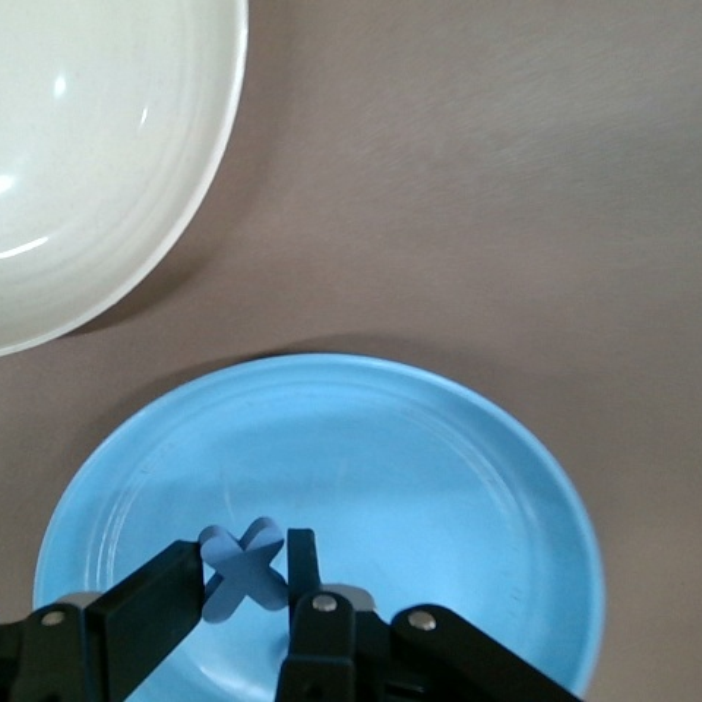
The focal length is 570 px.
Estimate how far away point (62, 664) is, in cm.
9.2
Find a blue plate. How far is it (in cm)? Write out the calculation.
Location: (433, 500)
Edges: (87, 463), (595, 545)
Span in pixels = √((595 - 87)² + (545 - 463)²) = 515 px
Actual span ≈ 17.4 cm
Depth = focal length × actual span / span in pixels = 570 × 17.4 / 515 = 19.3 cm
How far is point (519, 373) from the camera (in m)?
0.21
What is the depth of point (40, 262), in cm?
18.8
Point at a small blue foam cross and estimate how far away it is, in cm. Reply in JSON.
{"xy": [240, 562], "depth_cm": 15.0}
